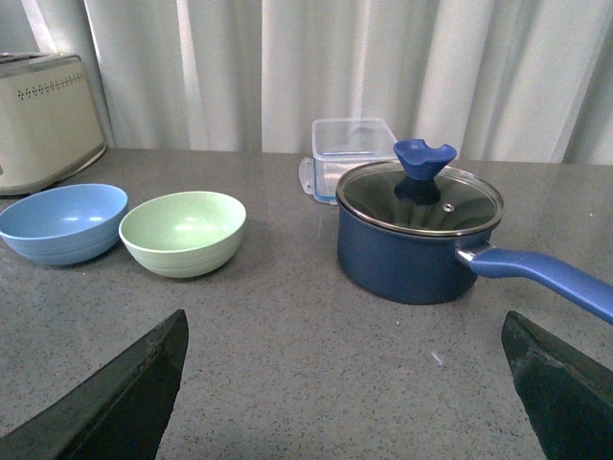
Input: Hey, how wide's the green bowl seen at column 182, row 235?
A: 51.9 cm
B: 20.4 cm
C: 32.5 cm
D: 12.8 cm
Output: D
